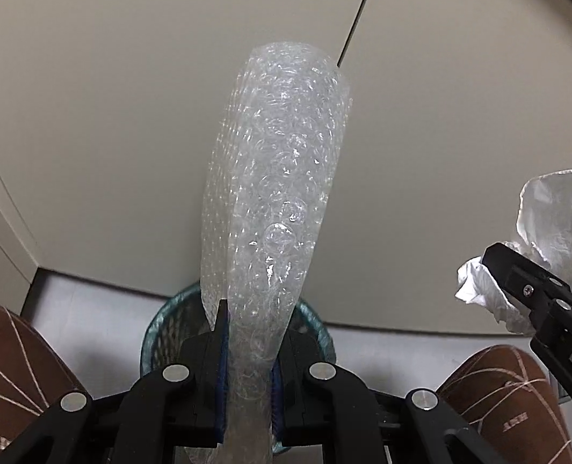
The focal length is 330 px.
Of the pair point 40,86 and the round green-rimmed waste bin near 163,325, the one farther out is the round green-rimmed waste bin near 163,325.
Between point 189,82 and point 480,159, the one that comes first in depth is point 189,82.
From the round green-rimmed waste bin near 163,325 to point 64,219 it is 20.9 cm.
Weighing point 308,32 against point 122,358 for camera distance, the nearer is point 308,32.
Relative to the camera, point 64,219 sits at a depth of 38.3 cm.
